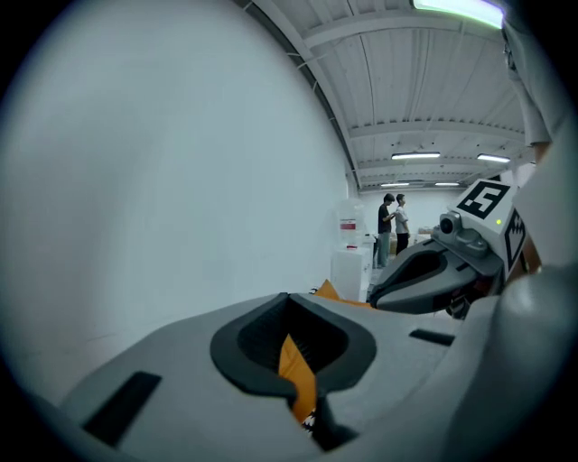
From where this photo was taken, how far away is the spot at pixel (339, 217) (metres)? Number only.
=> 1.479
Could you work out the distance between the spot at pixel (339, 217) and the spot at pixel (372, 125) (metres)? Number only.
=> 2.386
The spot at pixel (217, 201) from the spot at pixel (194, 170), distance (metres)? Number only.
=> 0.117
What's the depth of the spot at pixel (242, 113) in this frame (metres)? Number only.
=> 0.458
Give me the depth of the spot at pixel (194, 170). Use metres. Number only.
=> 0.331
